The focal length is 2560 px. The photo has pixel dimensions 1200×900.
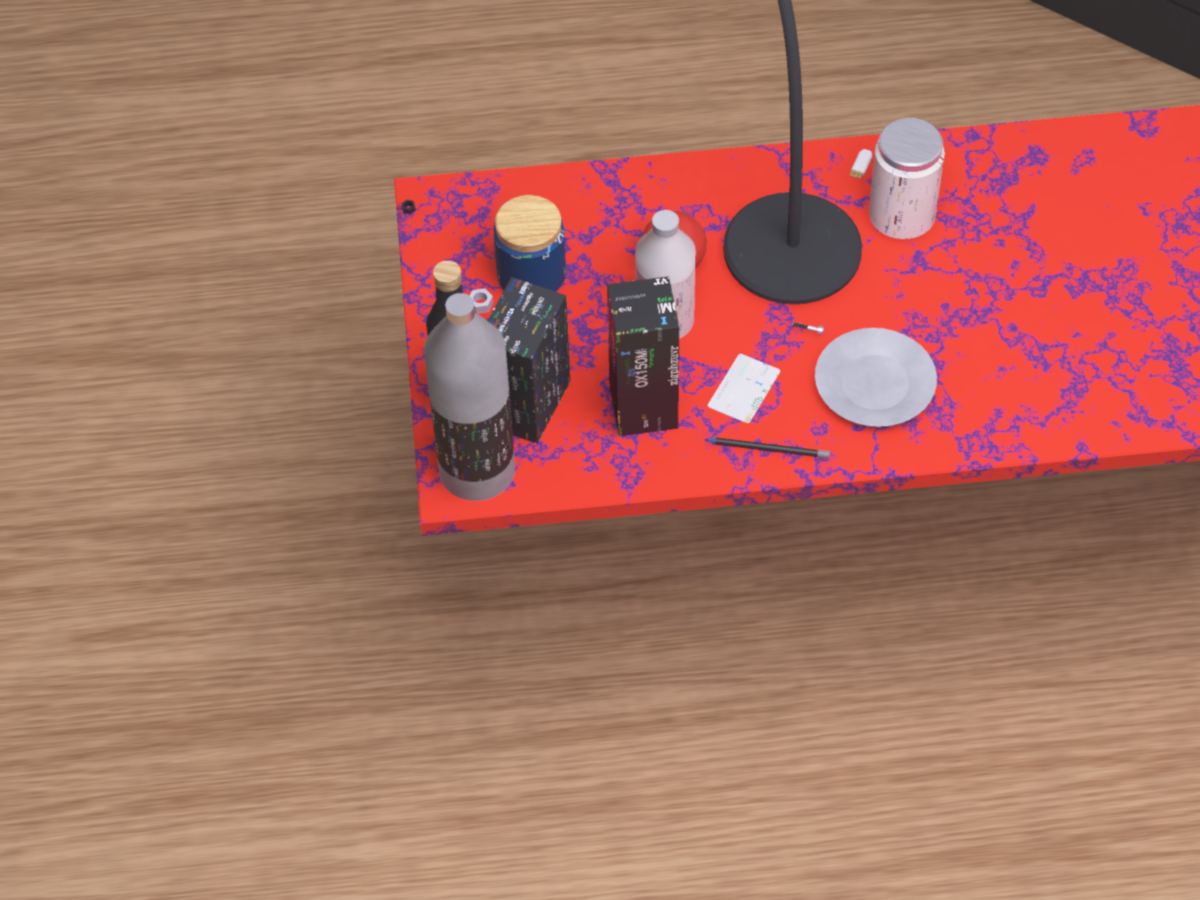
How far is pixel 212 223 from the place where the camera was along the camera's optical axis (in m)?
3.968

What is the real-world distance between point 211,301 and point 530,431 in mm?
1085

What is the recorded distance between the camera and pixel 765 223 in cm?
311.9

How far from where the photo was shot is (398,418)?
3753 millimetres

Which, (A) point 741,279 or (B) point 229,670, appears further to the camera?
(B) point 229,670

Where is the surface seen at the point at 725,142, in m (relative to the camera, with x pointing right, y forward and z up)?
(0.198, 4.041, 0.486)

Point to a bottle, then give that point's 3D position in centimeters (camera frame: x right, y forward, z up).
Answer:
(470,402), at (-14.0, 276.0, 5.1)

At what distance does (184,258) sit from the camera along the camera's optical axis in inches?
154.71

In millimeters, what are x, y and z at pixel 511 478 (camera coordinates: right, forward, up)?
(-101, 2930, -33)

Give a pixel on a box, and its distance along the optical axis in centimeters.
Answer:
[643, 355], 284.2 centimeters

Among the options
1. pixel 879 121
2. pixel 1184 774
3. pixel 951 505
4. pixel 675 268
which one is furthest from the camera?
pixel 879 121

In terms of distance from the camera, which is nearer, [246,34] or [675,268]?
[675,268]

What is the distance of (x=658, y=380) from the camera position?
288.6 cm

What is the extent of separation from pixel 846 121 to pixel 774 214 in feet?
3.215

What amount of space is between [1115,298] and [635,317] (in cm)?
63.2

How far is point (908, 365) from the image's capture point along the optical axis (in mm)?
3008

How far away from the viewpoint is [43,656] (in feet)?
11.609

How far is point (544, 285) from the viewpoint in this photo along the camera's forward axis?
3.056 metres

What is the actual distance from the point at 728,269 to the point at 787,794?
2.449ft
